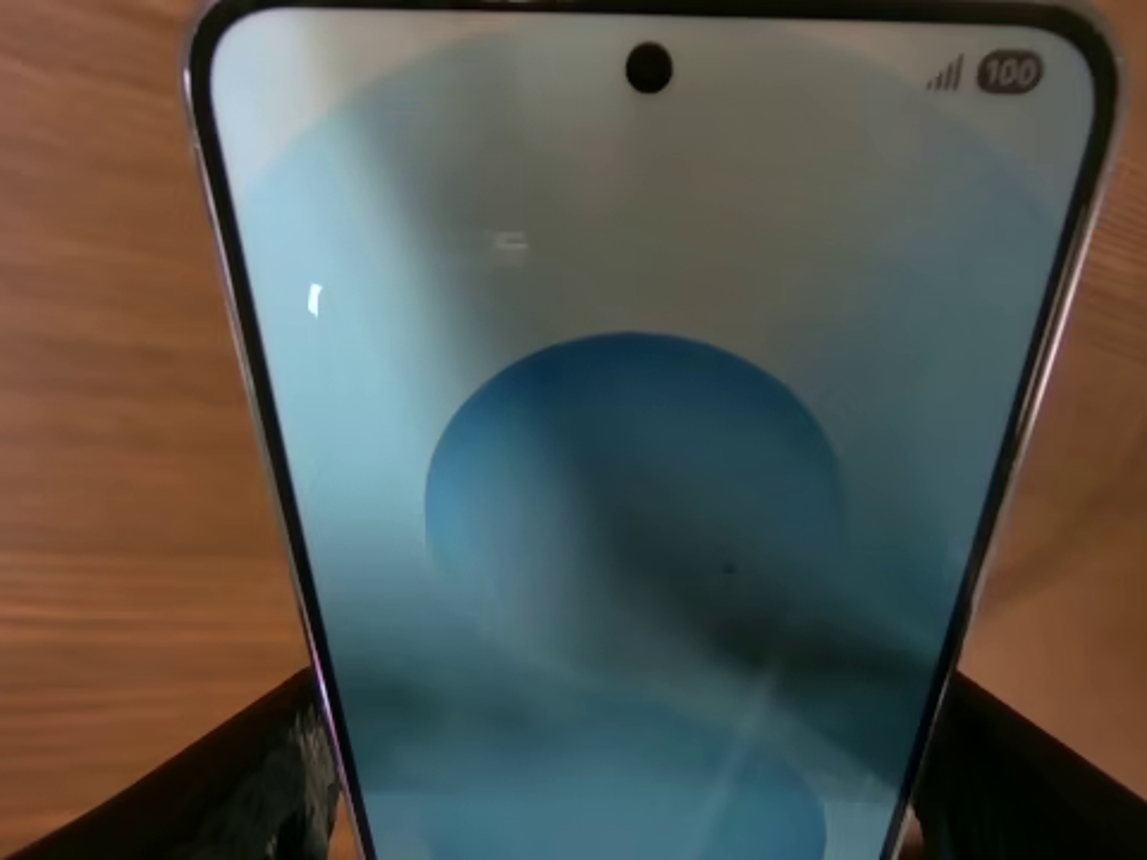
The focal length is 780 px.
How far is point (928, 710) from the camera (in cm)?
8.3
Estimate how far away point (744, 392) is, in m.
0.068
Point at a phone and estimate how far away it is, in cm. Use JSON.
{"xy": [651, 247], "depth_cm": 6.3}
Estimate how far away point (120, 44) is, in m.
0.135
